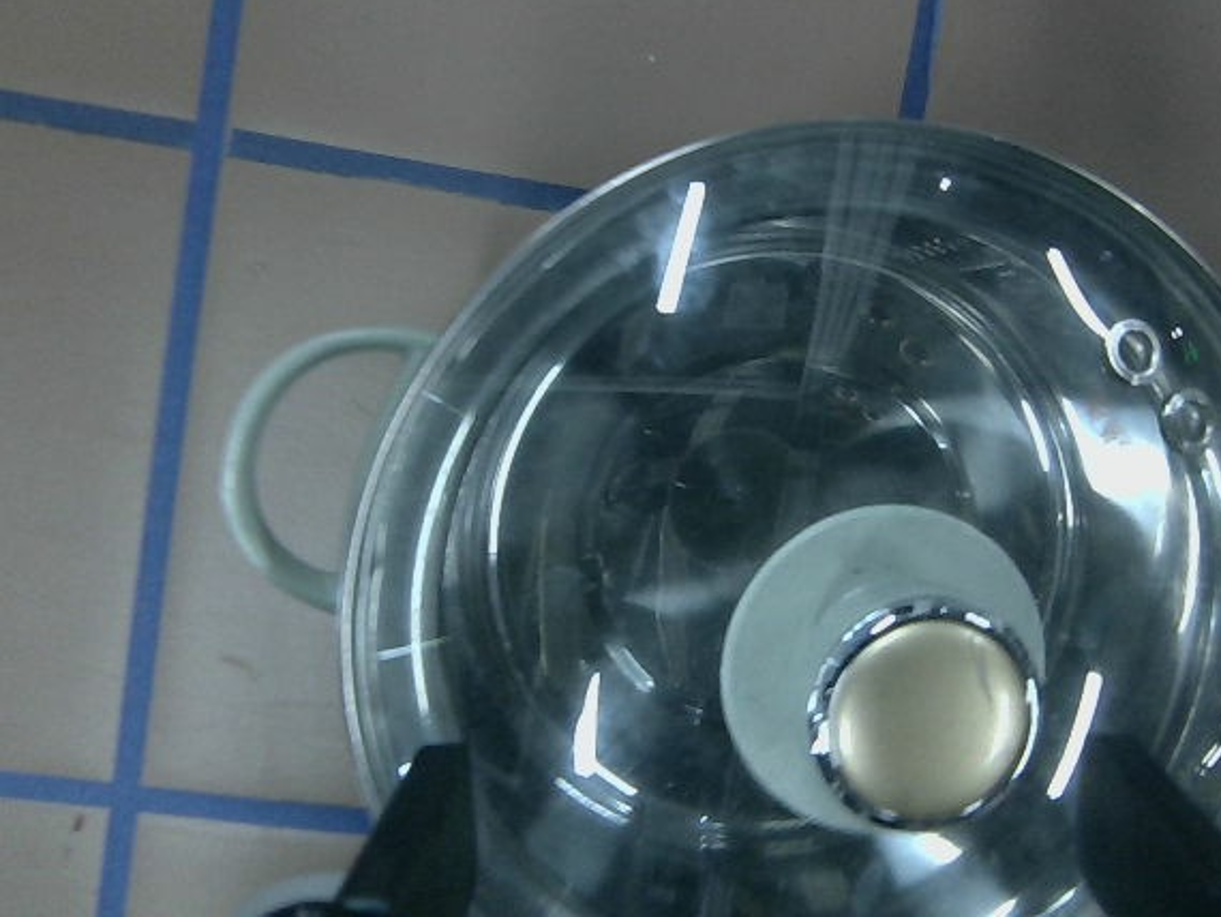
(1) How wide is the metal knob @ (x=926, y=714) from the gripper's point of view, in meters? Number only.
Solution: 0.040
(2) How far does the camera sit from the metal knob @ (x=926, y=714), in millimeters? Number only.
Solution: 185
